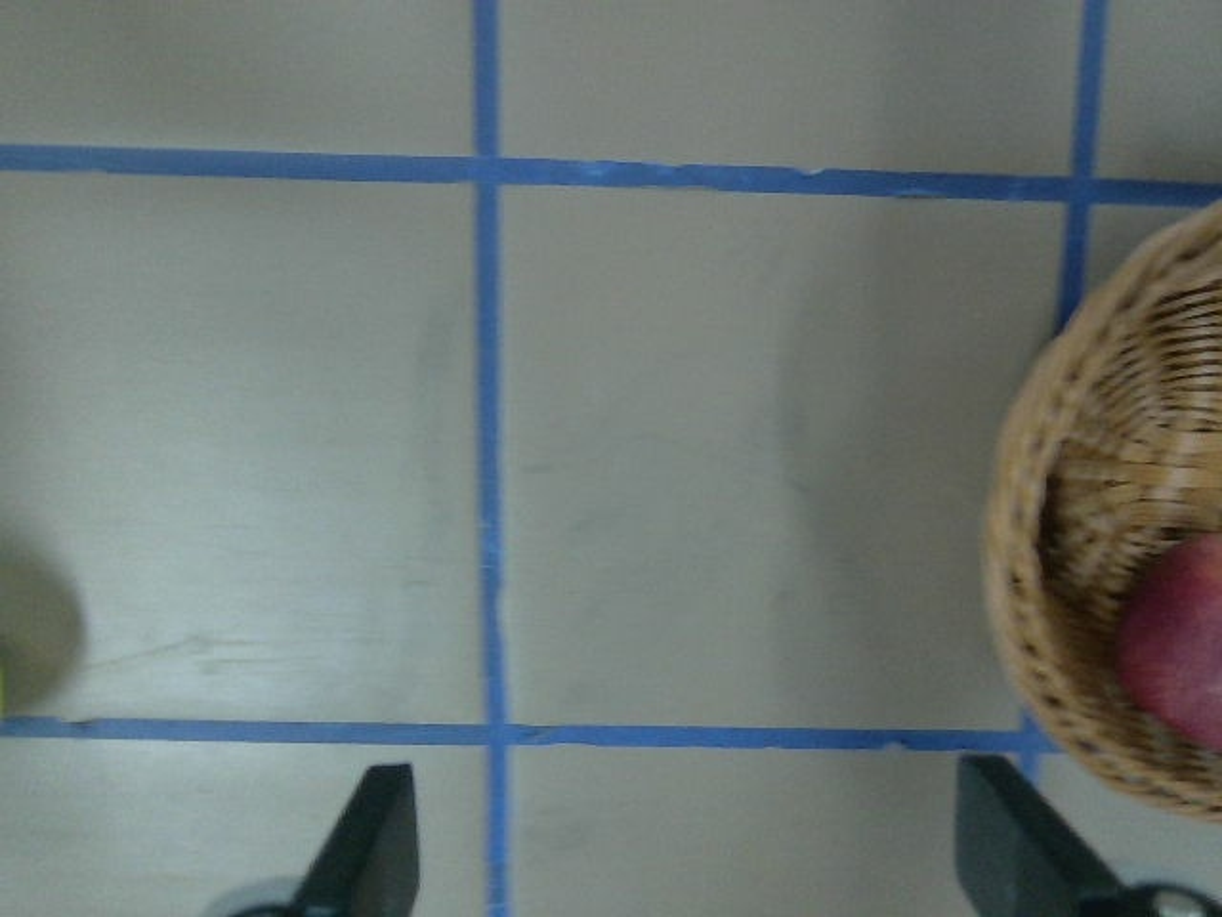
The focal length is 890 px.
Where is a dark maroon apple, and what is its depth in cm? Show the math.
Position in the image: (1169, 640)
Edge pixels: (1169, 551), (1169, 725)
Apparent size = 725 - 551 = 174 px
Real size ≈ 6.5 cm
Depth = focal length · real size / apparent size = 890 · 6.5 / 174 = 33.2 cm
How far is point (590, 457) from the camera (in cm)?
36.7
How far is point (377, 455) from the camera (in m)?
0.365
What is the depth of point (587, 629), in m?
0.382
